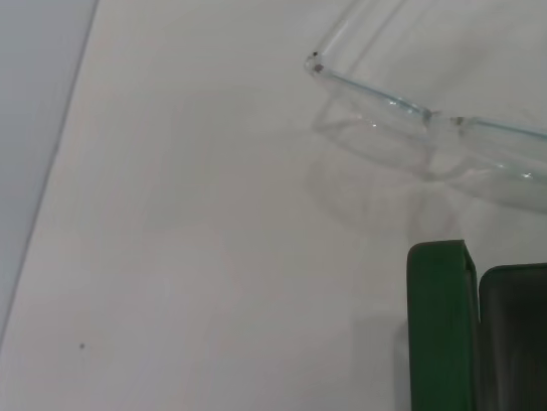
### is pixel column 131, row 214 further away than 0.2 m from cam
yes

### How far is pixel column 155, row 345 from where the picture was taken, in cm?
around 33.5 cm

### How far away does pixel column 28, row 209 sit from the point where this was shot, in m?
around 0.407 m

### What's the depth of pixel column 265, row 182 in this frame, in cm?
around 33.5 cm

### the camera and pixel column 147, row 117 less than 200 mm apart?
no

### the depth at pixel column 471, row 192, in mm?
around 278 mm

